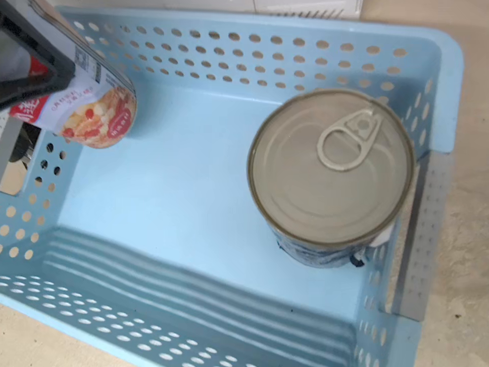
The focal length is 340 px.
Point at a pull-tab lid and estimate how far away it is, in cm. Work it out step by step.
Pixel: (331, 155)
Edge pixels: (257, 134), (403, 200)
Size in the image = √((403 - 257)² + (200 - 134)²) = 160 px
True size ≈ 7.3 cm
Depth = focal length · true size / size in the image = 340 · 7.3 / 160 = 15.5 cm
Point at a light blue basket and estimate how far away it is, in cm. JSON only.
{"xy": [142, 259], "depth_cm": 29.4}
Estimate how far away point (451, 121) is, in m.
0.17
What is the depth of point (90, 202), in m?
0.32
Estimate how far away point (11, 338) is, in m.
0.32
